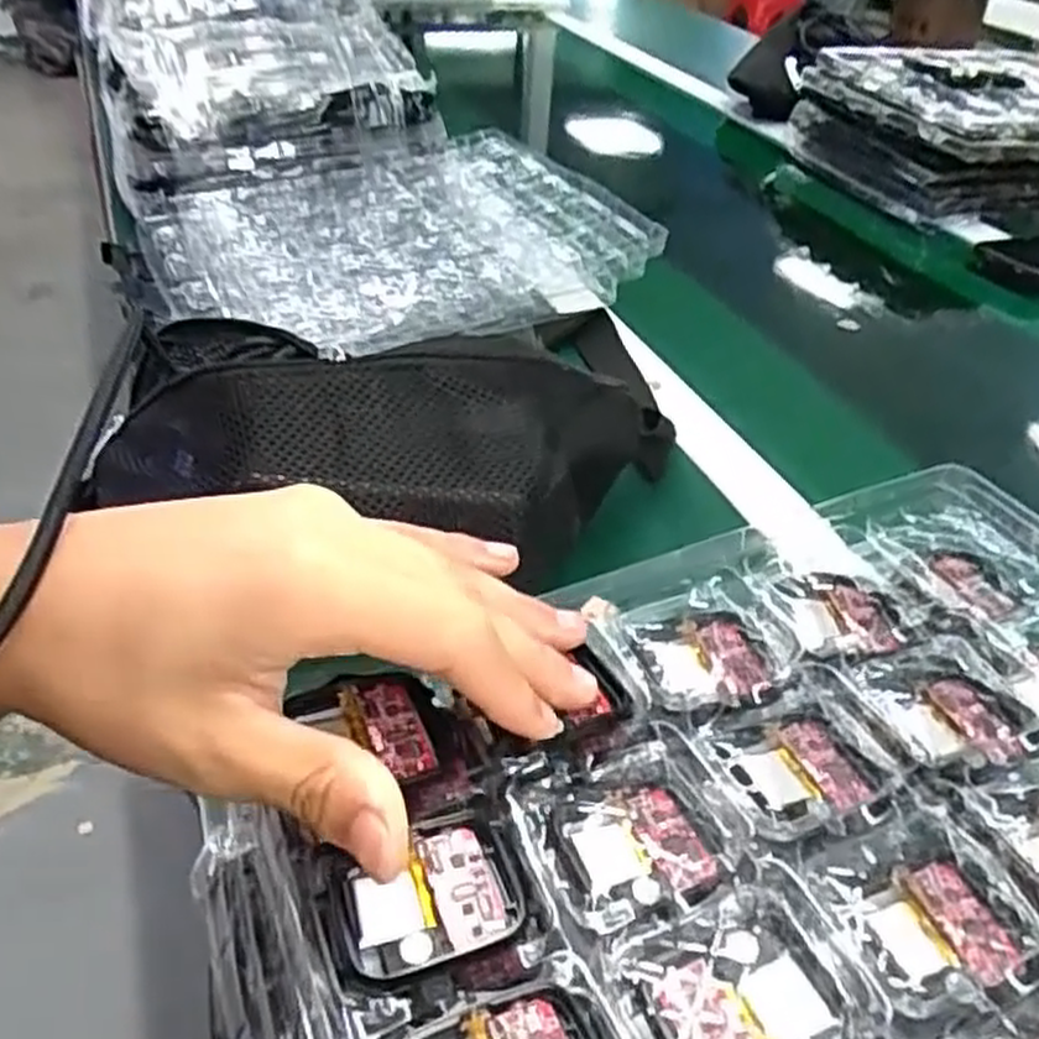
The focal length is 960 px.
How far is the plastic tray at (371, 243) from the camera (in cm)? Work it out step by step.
Edge pixels: (168, 313), (659, 223)
Physical size ≈ 37.5 cm
Size in the image = √((659 − 168)² + (313 − 223)²) = 499 px
Distance from the camera = focal length × physical size ÷ size in the image = 960 × 37.5 ÷ 499 = 72.1 cm
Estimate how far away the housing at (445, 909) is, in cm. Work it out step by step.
Edge pixels: (346, 947), (521, 883)
Physical size ≈ 4.5 cm
Size in the image = √((521 − 346)² + (947 − 883)²) = 186 px
Distance from the camera = focal length × physical size ÷ size in the image = 960 × 4.5 ÷ 186 = 23.2 cm
